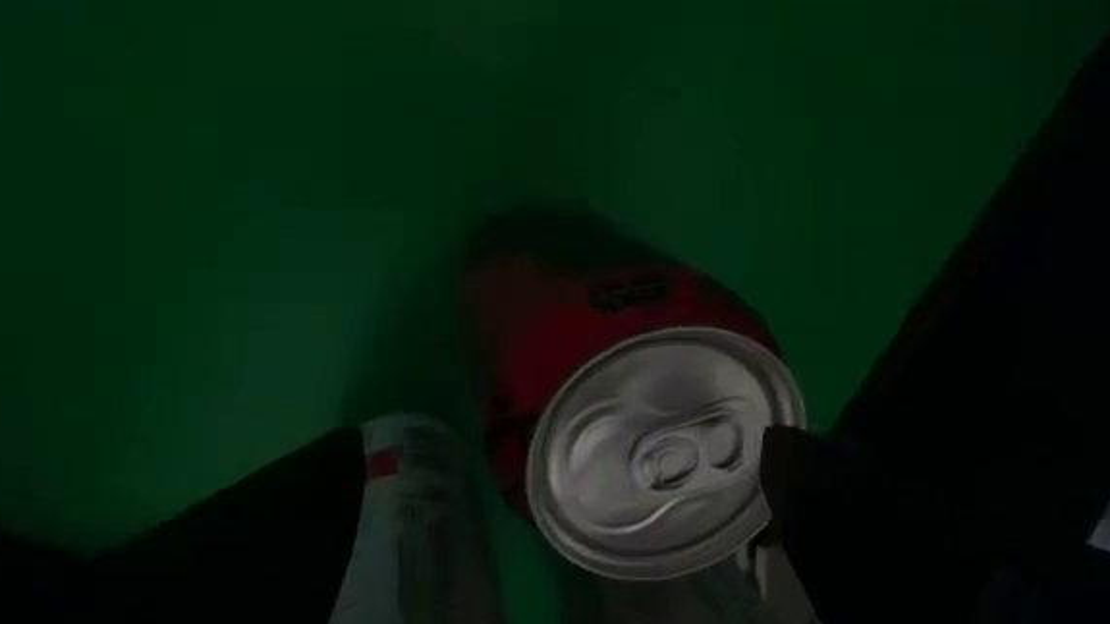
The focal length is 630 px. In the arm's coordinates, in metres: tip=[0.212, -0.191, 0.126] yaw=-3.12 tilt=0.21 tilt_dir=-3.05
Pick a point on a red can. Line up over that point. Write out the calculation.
Red can: pixel (668, 453)
Where the gripper would land: (549, 442)
Offset right in the image ≈ 0.023 m
Offset up in the image ≈ -0.003 m
Image right, in the arm's axes = (cos(yaw), sin(yaw)) = (cos(-3.12), sin(-3.12)) = (-1.000, -0.022)
Image up, in the arm's axes = (-sin(yaw), cos(yaw)) = (0.022, -1.000)
Move = offset right × image right + offset up × image up = 0.023 × (-1.000, -0.022) + (-0.003) × (0.022, -1.000) = (-0.023, 0.002) m
Target = tip + move = (0.212, -0.191) + (-0.023, 0.002) = (0.189, -0.189) m
Distance to move = √((-0.023)² + 0.002²) = 0.023 m
Lined up before moving (within 0.02 m)? 0.023 ≥ 0.02, so no
